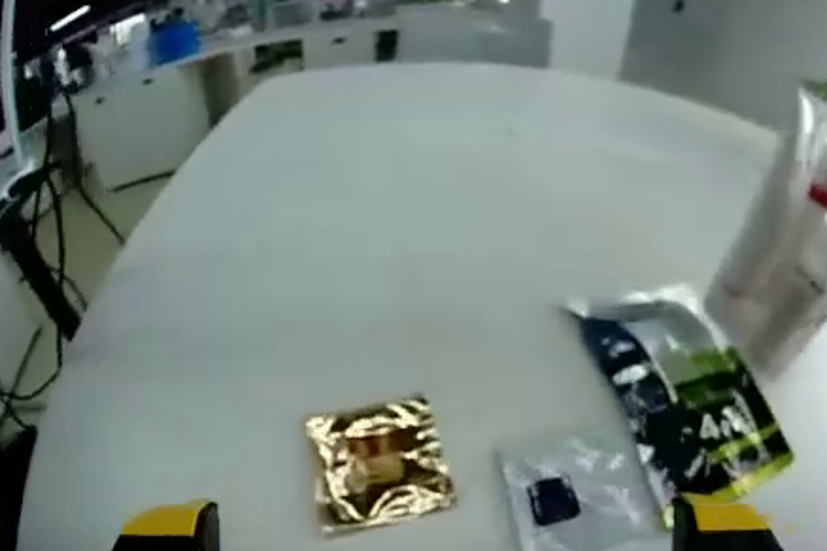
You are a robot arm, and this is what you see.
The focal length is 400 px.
Question: How wide do my fingers need to spread to hold the gold foil sachet located at <384, 472>? Round it. Don't use digits.
Answer: six centimetres

Question: Give the depth of the gold foil sachet located at <384, 472> relative to the camera. Round it. Don't use digits.
Answer: eighteen centimetres

